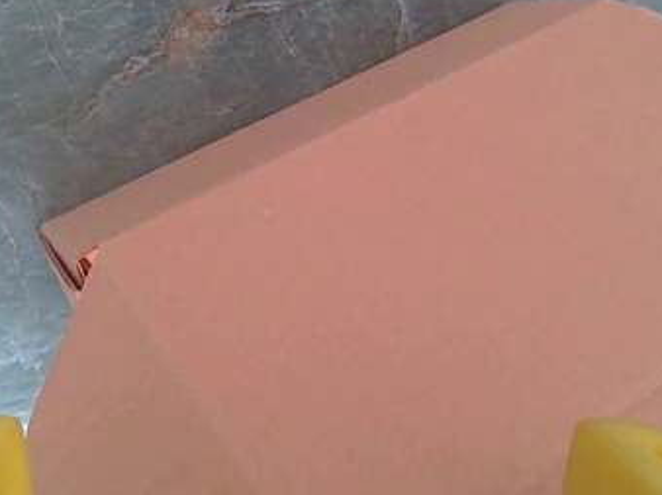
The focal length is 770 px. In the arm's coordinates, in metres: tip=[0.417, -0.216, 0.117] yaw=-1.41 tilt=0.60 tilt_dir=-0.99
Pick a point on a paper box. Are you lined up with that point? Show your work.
Paper box: at (355, 317)
Where the gripper would land if it went straight down: (188, 352)
Offset right in the picture ≈ 0.026 m
Offset up in the picture ≈ 0.003 m
Picture right, in the arm's axes = (cos(yaw), sin(yaw)) = (cos(-1.41), sin(-1.41)) = (0.160, -0.987)
Picture up, in the arm's axes = (-sin(yaw), cos(yaw)) = (0.987, 0.160)
Move = offset right * picture right + offset up * picture up = 0.026 * (0.160, -0.987) + 0.003 * (0.987, 0.160) = (0.007, -0.025) m
Goal = tip + move = (0.417, -0.216) + (0.007, -0.025) = (0.424, -0.241) m
Length of the move = sqrt(0.007^2 + (-0.025)^2) = 0.026 m
Lined up (within 0.02 m)? 0.026 >= 0.02, so no
